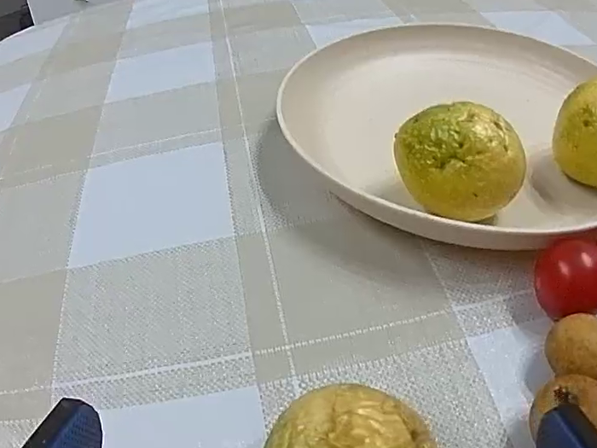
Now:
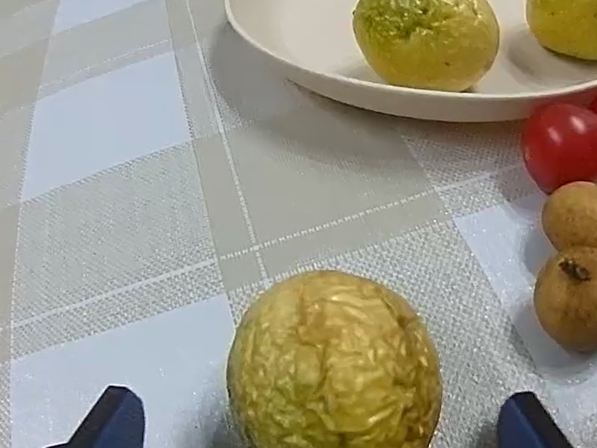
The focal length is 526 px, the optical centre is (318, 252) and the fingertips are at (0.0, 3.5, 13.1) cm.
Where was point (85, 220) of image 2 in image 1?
[130, 297]
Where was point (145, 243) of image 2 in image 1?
[186, 328]
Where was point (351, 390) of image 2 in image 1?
out of view
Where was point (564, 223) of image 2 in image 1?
[563, 351]
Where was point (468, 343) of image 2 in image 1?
out of view
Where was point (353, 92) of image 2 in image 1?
[389, 214]
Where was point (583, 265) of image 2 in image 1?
[575, 393]
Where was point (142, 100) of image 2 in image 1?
[189, 187]
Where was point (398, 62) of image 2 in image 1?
[432, 189]
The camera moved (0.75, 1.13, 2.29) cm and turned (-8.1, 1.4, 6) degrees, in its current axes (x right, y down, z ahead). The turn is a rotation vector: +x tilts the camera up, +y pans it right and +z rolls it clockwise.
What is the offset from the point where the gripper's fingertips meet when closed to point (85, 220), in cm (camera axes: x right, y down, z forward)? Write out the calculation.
Match in image 1: (130, 297)
Lens distortion: too large to triangulate
Depth by eye ≈ 21.0 cm
Right of the camera ≈ -10.0 cm
Down from the camera ≈ -1.4 cm
Offset = (right, down, depth) - fingertips = (-10.0, -1.4, 21.0) - (0.0, 3.5, 13.1) = (-10.0, -4.9, 7.9) cm
Between the fingers? no
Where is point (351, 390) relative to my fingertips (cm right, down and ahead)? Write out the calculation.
Match in image 1: out of view, so can't triangulate
Depth by eye ≈ 10.2 cm
Right of the camera = (x - centre x) × depth / focal length = (351 - 318) × 10.2 / 526 = 0.6 cm
Down from the camera = (y - centre y) × depth / focal length = (390 - 252) × 10.2 / 526 = 2.7 cm
Offset = (right, down, depth) - fingertips = (0.6, 2.7, 10.2) - (0.0, 3.5, 13.1) = (0.6, -0.8, -2.9) cm
Between the fingers? maybe
